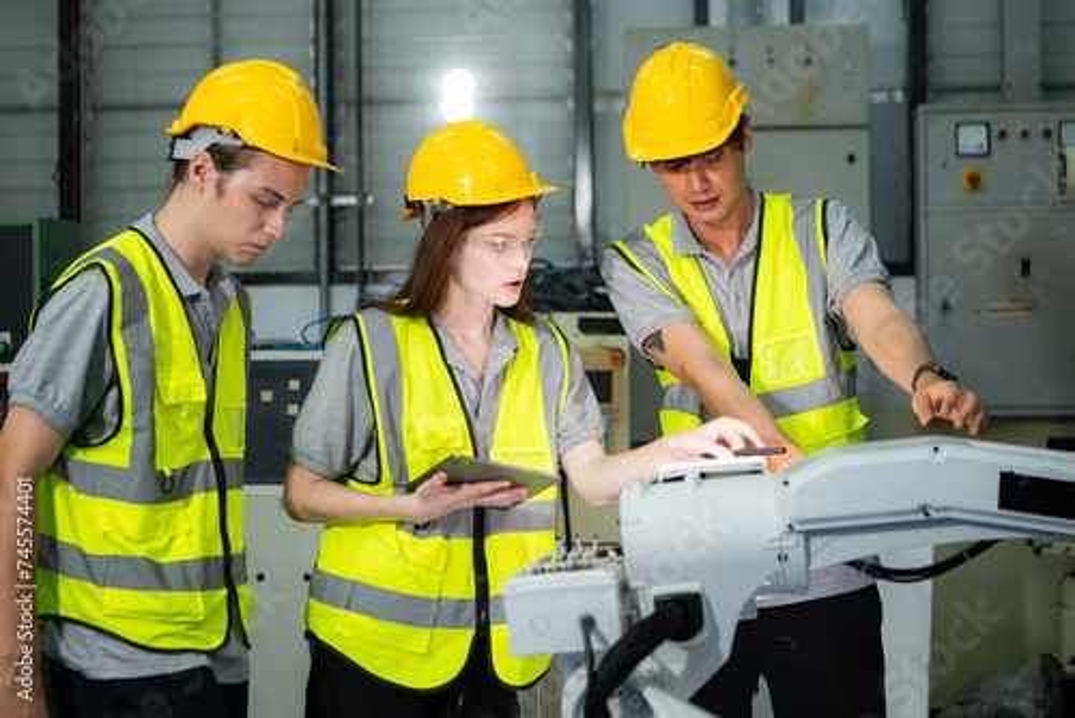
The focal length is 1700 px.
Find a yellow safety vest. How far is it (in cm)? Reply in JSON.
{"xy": [151, 471], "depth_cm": 259.2}
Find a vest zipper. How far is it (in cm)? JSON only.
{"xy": [224, 523], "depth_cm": 274.0}
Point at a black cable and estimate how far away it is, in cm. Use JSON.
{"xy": [923, 568], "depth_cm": 257.1}
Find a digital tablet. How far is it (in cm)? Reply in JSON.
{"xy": [486, 474], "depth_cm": 269.1}
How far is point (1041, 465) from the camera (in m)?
2.181
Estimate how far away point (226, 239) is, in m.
2.758
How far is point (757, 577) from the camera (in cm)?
224.8
